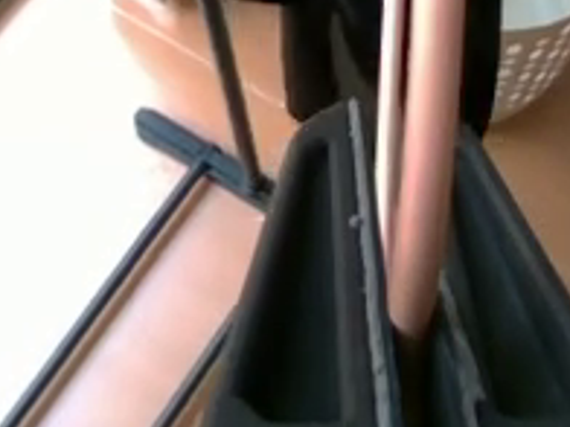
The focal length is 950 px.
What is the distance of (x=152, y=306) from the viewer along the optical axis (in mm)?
1298

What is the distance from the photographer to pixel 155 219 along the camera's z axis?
52.88 inches

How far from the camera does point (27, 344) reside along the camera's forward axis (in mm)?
1293

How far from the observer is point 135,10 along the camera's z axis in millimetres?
1504

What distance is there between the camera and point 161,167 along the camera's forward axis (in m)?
1.389

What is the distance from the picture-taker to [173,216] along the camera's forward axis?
1.347m

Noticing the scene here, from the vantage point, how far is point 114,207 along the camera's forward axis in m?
1.367

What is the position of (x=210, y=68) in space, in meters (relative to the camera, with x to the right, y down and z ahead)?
(-0.115, -0.225, 1.450)

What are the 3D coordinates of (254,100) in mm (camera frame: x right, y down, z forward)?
(-46, -171, 1407)

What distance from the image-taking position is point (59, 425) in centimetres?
124.6

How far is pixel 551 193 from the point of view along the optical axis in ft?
4.371
